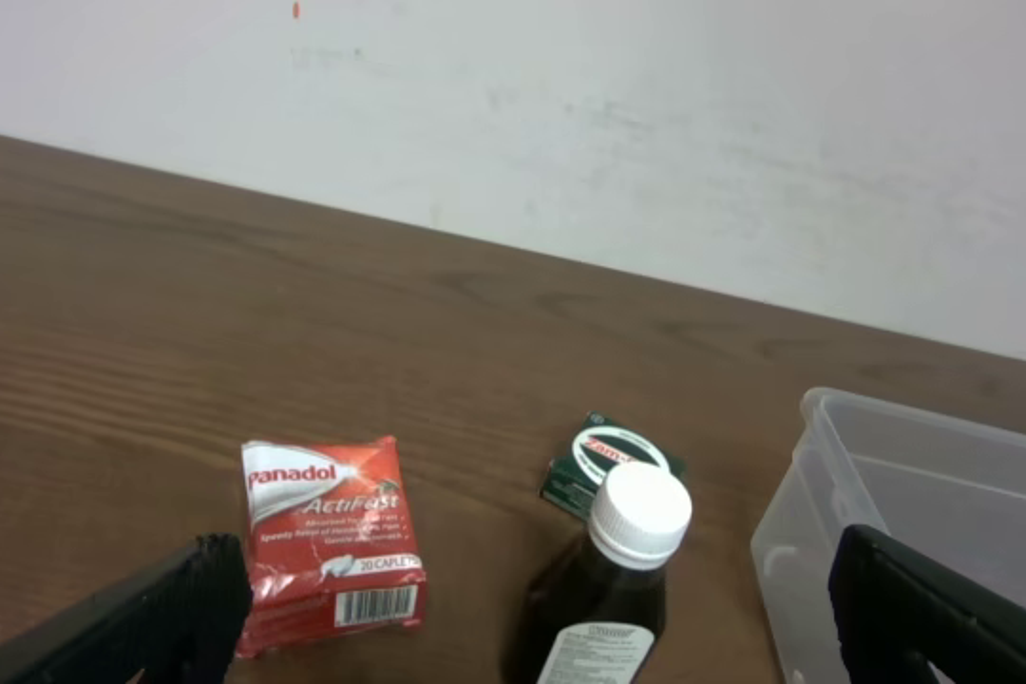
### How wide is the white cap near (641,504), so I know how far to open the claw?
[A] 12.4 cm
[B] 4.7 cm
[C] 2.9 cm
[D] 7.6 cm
C

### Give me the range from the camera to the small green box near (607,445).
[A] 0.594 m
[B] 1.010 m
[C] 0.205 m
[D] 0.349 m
D

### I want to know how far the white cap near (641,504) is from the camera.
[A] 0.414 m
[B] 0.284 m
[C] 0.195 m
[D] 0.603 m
C

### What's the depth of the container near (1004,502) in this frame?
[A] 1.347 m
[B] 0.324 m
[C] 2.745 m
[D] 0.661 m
B

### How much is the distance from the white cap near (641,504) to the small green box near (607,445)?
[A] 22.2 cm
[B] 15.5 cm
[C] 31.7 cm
B

